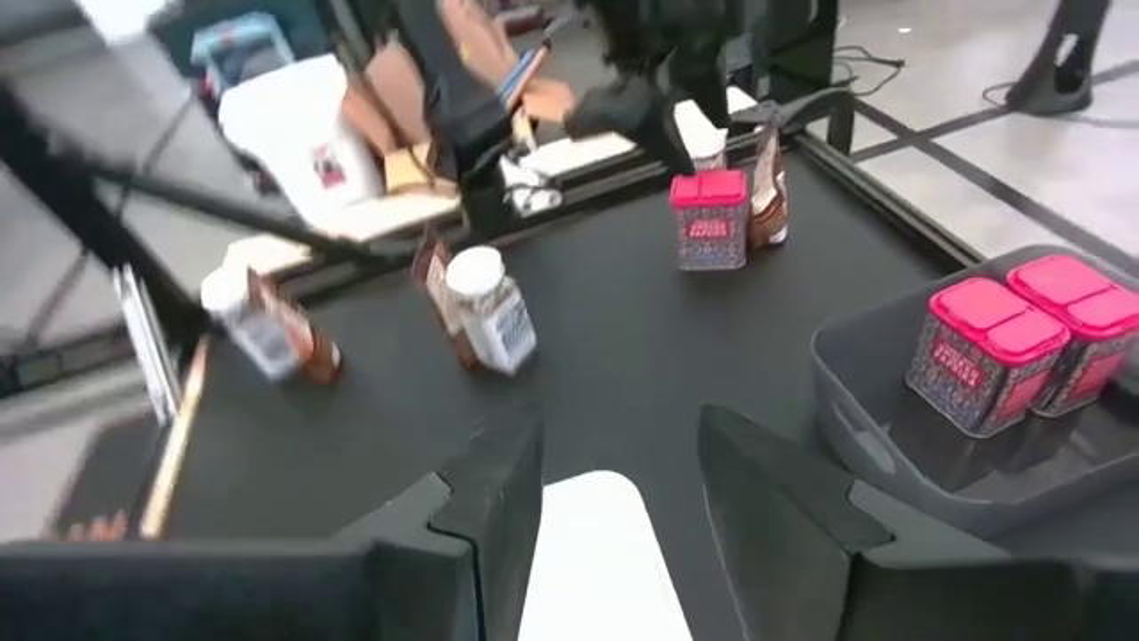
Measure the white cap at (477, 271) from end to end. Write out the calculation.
Actual size ~ 4.5 cm
Edges: (448, 283), (501, 262)
Size in the image = sqrt((501 - 448)**2 + (283 - 262)**2) = 57 px
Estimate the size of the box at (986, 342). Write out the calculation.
Actual size ~ 9.2 cm
Edges: (941, 413), (1016, 296)
Size in the image = sqrt((1016 - 941)**2 + (413 - 296)**2) = 139 px
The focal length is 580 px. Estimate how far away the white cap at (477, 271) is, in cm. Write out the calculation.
Depth = focal length * actual size / size in the image = 580 * 4.5 / 57 = 45.8 cm
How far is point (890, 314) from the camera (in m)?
0.380
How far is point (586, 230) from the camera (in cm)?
64.9
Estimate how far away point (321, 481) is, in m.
0.474
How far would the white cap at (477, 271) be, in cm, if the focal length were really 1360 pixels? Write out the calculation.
Depth = focal length * actual size / size in the image = 1360 * 4.5 / 57 = 107.4 cm
